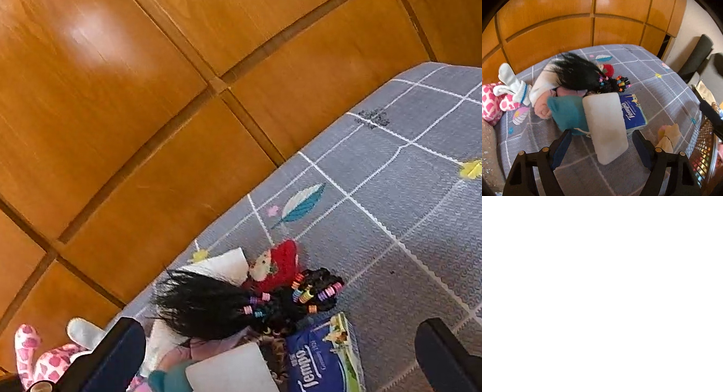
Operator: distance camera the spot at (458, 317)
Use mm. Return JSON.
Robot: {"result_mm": 183}
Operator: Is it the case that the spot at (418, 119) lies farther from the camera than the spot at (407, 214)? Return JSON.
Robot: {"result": true}
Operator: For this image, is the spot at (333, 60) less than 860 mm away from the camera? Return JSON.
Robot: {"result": true}
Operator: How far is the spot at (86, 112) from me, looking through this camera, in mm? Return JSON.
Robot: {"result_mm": 451}
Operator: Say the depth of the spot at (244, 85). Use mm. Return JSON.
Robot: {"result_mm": 496}
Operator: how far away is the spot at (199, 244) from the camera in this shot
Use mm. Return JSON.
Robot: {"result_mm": 501}
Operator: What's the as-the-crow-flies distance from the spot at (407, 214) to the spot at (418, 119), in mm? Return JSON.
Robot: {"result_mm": 163}
